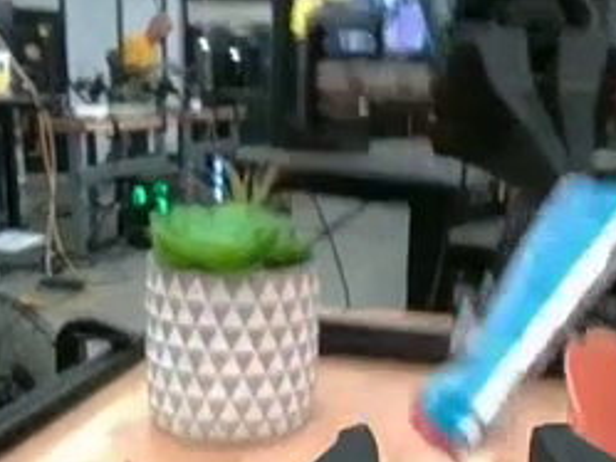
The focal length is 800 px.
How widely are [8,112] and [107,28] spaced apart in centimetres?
158.1

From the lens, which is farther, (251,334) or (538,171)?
(251,334)

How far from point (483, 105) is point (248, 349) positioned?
30.4 cm

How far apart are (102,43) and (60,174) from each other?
5.180ft

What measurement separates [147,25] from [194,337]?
5.052m

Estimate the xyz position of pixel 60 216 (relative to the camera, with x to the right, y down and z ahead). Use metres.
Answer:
(-1.161, -0.060, 3.923)

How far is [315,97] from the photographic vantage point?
33.1 cm

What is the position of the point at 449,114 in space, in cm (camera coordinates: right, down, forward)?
(5.7, -4.6, 32.1)

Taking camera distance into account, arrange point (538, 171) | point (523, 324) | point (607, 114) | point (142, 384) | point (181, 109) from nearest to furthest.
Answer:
point (523, 324) < point (538, 171) < point (607, 114) < point (142, 384) < point (181, 109)

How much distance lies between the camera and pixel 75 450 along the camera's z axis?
0.562 m

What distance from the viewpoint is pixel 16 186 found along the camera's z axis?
3942mm

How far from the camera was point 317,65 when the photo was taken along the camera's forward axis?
1.067ft

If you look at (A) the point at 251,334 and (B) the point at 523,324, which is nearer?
(B) the point at 523,324

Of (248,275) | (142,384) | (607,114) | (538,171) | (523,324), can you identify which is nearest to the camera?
(523,324)

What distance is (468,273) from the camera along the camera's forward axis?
43.62 inches

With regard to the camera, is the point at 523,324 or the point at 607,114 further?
the point at 607,114

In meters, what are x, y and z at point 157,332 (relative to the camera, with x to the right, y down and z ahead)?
(-0.106, 0.073, 0.578)

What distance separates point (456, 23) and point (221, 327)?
30.0 centimetres

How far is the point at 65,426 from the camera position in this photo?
604 mm

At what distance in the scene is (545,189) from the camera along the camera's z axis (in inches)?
11.18

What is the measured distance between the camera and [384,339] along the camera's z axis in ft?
2.542

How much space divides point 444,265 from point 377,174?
168 mm

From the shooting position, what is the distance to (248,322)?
55.8 centimetres
